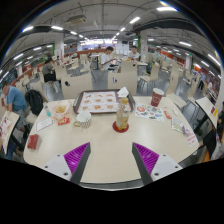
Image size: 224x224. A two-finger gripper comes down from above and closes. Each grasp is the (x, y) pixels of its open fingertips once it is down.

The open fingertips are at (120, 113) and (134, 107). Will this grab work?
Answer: No

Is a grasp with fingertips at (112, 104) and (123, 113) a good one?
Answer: No

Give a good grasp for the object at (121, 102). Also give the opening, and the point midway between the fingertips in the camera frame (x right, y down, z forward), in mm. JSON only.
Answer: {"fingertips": [[118, 100], [130, 109]], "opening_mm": 77, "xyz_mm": [50, -30, 381]}

